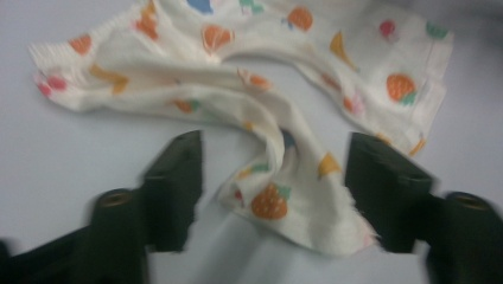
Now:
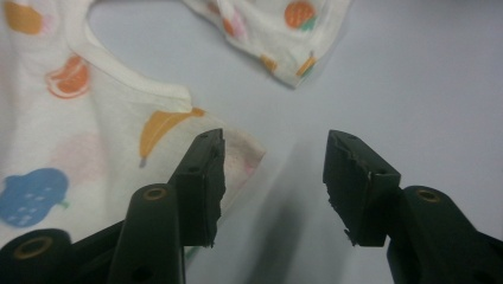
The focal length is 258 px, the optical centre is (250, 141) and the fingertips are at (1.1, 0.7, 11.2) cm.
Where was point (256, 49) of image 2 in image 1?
[373, 126]
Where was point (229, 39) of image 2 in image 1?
[346, 113]
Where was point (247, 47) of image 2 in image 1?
[364, 123]
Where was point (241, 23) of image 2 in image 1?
[360, 102]
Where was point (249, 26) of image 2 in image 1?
[367, 106]
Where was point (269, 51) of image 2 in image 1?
[385, 129]
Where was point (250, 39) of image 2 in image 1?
[368, 117]
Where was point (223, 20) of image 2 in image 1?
[344, 98]
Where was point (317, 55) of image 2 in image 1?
[425, 135]
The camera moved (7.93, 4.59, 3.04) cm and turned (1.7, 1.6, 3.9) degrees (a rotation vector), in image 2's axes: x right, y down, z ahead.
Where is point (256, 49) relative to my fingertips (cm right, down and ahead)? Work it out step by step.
Same point in image 1: (373, 126)
Lens distortion: small
Corrected for the turn = (373, 126) rotated by (-1.7, -1.6, -3.9) degrees = (363, 126)
Parallax in x = 363 - 256 = 107 px
Pixels from centre = 363 - 250 = 113 px
Depth = (focal length × move right - pixels from centre × move ahead) / parallax = (258 × 7.93 - 113 × 3.04) / 107 = (2045.94 - 343.52) / 107 = 1702.42 / 107 = 15.9 cm
Right of the camera = (x - centre x) × depth / focal length = (256 - 250) × 15.9 / 258 = 0.4 cm
Down from the camera = (y - centre y) × depth / focal length = (49 - 141) × 15.9 / 258 = -5.7 cm
From the fingertips = (right, down, depth) - fingertips = (0.4, -5.7, 15.9) - (1.1, 0.7, 11.2) = (-0.7, -6.4, 4.7) cm
Between the fingers? no
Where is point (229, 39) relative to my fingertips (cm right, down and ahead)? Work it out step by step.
Same point in image 1: (346, 113)
Lens distortion: small
Corrected for the turn = (346, 113) rotated by (-1.7, -1.6, -3.9) degrees = (336, 115)
Parallax in x = 336 - 229 = 107 px
Pixels from centre = 336 - 250 = 86 px
Depth = (focal length × move right - pixels from centre × move ahead) / parallax = (258 × 7.93 - 86 × 3.04) / 107 = (2045.94 - 261.44) / 107 = 1784.5 / 107 = 16.7 cm
Right of the camera = (x - centre x) × depth / focal length = (229 - 250) × 16.7 / 258 = -1.4 cm
Down from the camera = (y - centre y) × depth / focal length = (39 - 141) × 16.7 / 258 = -6.6 cm
From the fingertips = (right, down, depth) - fingertips = (-1.4, -6.6, 16.7) - (1.1, 0.7, 11.2) = (-2.5, -7.3, 5.5) cm
Between the fingers? no
